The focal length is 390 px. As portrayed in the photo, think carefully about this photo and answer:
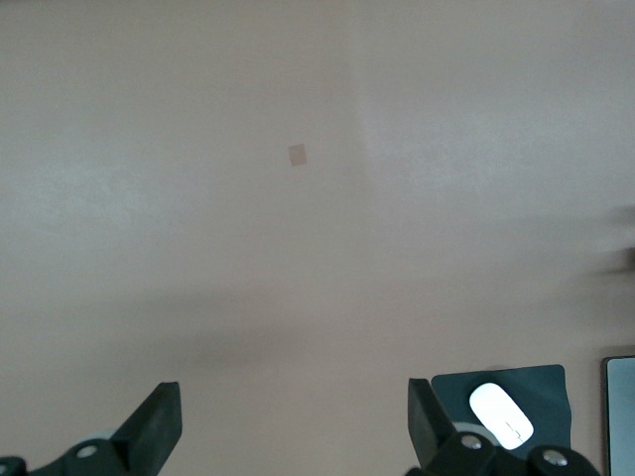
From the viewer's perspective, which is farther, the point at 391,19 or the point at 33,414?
the point at 33,414

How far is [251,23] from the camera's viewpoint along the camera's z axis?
1.827 feet

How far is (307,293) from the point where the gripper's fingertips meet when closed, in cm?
42.1

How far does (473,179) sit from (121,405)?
646 mm

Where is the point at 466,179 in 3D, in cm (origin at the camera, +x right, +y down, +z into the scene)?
(21.7, -9.3, 57.0)

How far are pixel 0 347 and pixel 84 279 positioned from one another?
17.5 cm

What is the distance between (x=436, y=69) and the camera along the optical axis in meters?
0.559

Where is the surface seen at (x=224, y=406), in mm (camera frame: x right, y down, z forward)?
(-150, 256, 599)

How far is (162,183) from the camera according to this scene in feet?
1.894

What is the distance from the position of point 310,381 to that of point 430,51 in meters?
0.526

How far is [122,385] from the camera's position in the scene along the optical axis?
59.9 cm

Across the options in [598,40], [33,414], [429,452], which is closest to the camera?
[429,452]

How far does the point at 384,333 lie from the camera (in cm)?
58.7

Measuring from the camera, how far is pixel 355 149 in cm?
56.9

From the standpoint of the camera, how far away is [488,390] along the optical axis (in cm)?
57.8

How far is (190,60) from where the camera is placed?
0.563 metres

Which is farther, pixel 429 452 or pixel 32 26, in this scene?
pixel 32 26

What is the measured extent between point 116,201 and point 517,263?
0.614 metres

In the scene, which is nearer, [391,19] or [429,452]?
[429,452]

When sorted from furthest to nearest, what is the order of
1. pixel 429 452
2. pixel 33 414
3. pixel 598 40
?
1. pixel 33 414
2. pixel 598 40
3. pixel 429 452

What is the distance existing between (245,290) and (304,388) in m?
0.178

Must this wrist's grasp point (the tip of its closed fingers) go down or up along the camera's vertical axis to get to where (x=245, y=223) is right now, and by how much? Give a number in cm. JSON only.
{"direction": "up", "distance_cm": 9.0}

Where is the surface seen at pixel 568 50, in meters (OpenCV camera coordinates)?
(0.360, -0.280, 0.554)

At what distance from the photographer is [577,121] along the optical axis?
56.2 cm

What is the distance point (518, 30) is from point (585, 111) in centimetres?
15.5

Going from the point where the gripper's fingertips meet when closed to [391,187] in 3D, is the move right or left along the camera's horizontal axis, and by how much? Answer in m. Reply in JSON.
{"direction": "right", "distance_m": 0.116}

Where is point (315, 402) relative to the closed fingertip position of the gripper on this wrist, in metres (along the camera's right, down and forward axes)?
(0.002, 0.186, 0.432)
